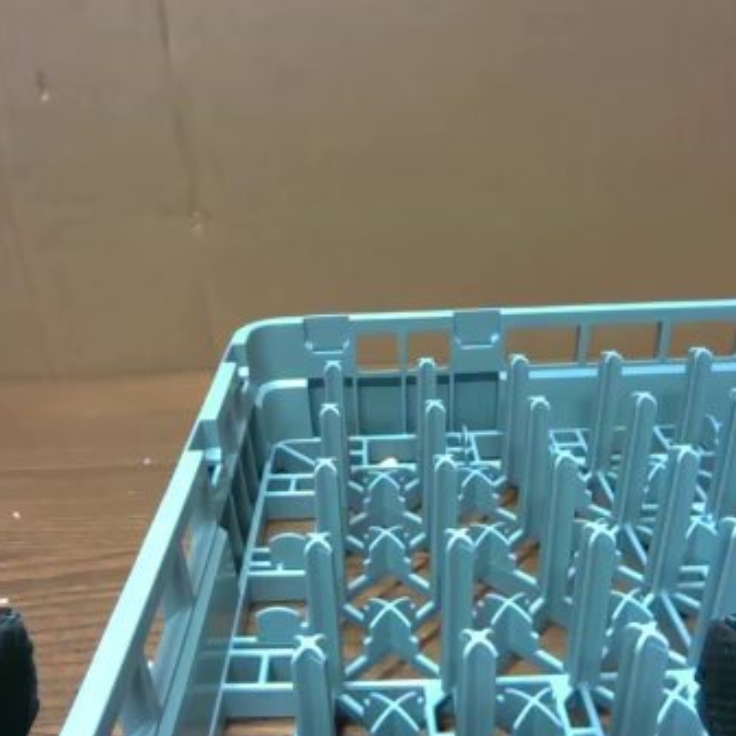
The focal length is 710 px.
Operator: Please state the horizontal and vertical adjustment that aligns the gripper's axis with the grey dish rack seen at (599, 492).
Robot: right: 0.141m, then down: 0.168m
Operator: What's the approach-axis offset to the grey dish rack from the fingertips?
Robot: 0.301m
